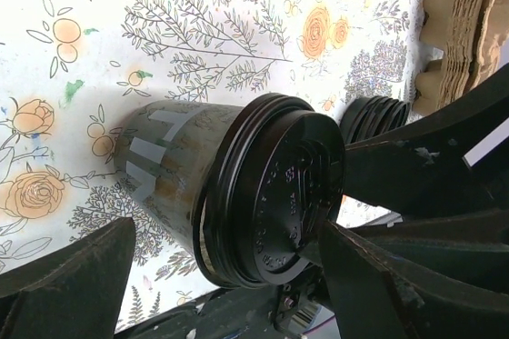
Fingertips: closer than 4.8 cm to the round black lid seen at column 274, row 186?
Yep.

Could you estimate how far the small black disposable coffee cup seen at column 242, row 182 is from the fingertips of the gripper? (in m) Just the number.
0.027

